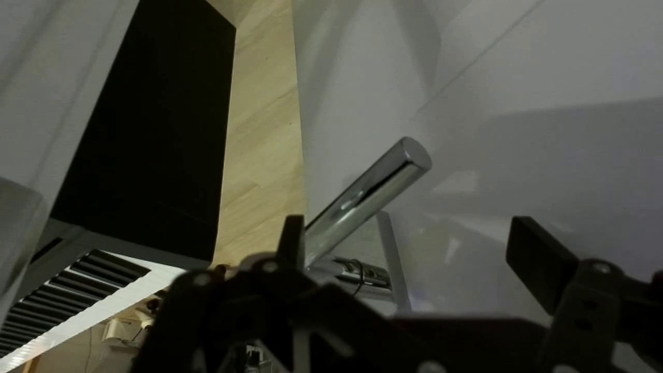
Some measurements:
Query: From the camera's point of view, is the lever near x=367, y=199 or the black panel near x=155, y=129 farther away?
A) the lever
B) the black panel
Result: B
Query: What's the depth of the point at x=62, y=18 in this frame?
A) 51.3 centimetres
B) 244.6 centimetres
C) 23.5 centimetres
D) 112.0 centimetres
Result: C
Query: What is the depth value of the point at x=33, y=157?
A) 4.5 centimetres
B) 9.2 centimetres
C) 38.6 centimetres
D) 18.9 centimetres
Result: D
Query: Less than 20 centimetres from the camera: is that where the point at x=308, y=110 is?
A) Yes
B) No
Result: B
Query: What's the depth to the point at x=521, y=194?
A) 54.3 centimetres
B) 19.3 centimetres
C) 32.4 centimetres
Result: B
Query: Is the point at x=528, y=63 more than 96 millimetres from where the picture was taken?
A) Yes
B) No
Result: A
